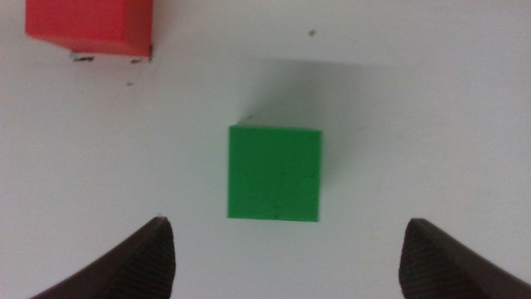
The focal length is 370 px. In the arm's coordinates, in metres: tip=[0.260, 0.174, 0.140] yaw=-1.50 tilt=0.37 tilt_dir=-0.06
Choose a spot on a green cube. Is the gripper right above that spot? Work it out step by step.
Green cube: at (275, 173)
Spot straight below the gripper: (269, 215)
Error right in the image ≈ 0.003 m
Error up in the image ≈ 0.022 m
Image right, in the arm's axes = (cos(yaw), sin(yaw)) = (cos(-1.50), sin(-1.50)) = (0.071, -0.997)
Image up, in the arm's axes = (-sin(yaw), cos(yaw)) = (0.997, 0.071)
Move = error right × image right + error up × image up = 0.003 × (0.071, -0.997) + 0.022 × (0.997, 0.071) = (0.022, -0.001) m
Target = tip + move = (0.260, 0.174) + (0.022, -0.001) = (0.282, 0.173) m
Length of the move = √(0.022² + (-0.001)²) = 0.022 m
Lined up (within 0.02 m)? 0.022 ≥ 0.02, so no
